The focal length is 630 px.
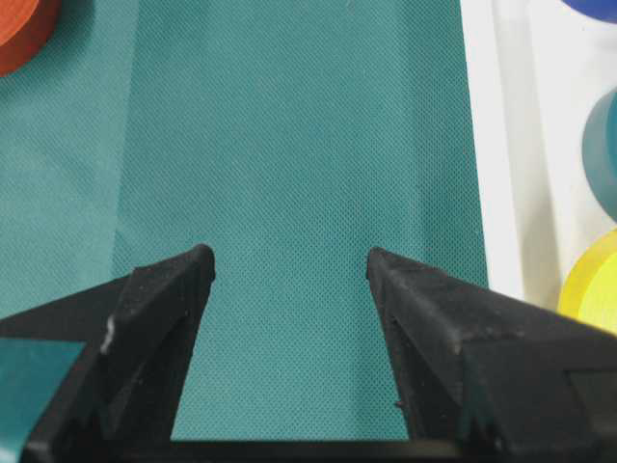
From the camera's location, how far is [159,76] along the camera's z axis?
0.249 metres

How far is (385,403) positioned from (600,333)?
0.148m

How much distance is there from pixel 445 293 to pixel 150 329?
52 millimetres

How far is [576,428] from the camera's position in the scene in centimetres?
7.9

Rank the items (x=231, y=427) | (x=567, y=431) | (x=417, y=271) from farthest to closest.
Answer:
(x=231, y=427) > (x=417, y=271) > (x=567, y=431)

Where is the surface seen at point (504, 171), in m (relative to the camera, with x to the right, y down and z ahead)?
(0.063, -0.022, 0.198)

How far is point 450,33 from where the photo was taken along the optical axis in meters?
0.255

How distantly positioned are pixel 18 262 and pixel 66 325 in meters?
0.158

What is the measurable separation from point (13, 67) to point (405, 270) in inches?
7.53

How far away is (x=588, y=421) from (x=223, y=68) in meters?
0.206

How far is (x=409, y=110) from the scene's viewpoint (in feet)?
0.819

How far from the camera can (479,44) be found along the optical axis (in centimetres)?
20.6

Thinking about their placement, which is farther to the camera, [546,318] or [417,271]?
[417,271]

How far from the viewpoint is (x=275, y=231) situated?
0.787 feet

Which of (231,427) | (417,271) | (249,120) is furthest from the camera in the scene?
(249,120)

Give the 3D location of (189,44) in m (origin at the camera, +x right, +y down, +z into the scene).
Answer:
(-0.046, -0.079, 0.252)

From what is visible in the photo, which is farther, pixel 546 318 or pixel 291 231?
pixel 291 231

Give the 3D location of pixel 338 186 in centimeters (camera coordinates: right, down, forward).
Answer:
(1.4, -2.1, 24.4)

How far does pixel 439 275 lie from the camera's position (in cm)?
12.4

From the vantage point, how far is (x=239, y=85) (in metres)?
0.250

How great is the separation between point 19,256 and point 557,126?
214mm

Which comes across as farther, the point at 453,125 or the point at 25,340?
the point at 453,125

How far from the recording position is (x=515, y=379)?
0.262 feet
